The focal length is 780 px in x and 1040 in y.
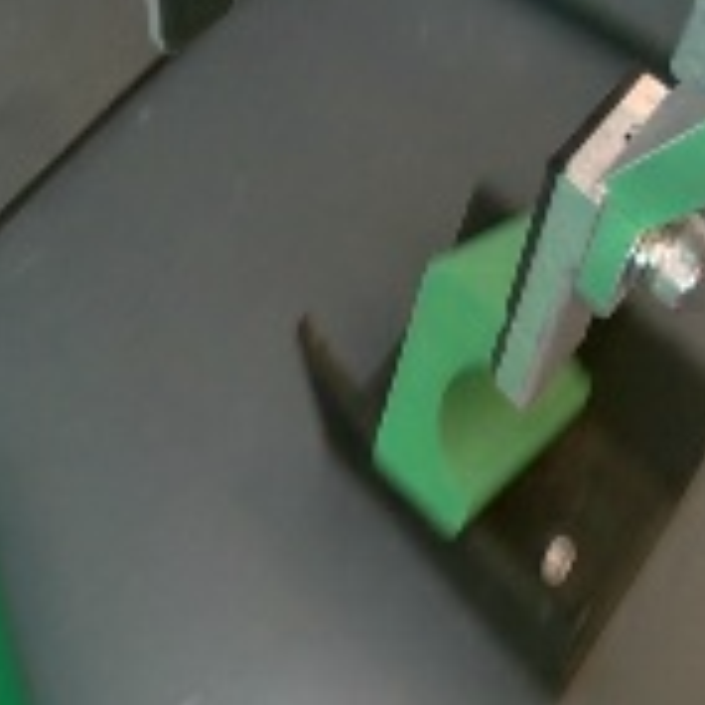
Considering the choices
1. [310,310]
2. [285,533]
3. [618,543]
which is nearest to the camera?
[618,543]

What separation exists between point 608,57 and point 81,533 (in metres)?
0.32

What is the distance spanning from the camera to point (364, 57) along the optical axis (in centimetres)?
43.4

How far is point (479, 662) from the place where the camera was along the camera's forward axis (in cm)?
30.2

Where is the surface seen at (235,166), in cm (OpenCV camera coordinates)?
(-6.3, -7.6, 41.5)

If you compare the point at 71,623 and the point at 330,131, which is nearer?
the point at 71,623

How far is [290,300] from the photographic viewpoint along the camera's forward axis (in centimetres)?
37.7

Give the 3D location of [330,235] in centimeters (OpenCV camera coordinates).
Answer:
(-1.2, -4.4, 39.0)

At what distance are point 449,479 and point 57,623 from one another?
184 millimetres

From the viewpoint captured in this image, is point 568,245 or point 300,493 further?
point 300,493

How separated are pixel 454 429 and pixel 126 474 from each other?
0.17 meters

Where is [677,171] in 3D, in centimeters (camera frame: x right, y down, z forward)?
(4.2, -1.8, 10.3)

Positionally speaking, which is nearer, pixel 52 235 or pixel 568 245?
pixel 568 245

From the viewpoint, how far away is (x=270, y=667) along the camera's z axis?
31.0 centimetres

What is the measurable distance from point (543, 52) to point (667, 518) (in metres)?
0.20

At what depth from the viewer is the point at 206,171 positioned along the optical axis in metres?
0.42

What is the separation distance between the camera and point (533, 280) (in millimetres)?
125

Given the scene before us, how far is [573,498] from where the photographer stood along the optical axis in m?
0.32

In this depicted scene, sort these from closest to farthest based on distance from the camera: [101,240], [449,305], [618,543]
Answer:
[449,305]
[618,543]
[101,240]

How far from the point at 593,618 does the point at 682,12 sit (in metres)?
0.23

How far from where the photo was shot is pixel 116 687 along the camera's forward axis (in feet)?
1.03

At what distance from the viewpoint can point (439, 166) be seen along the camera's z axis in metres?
0.40

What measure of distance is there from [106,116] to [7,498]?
17.9cm
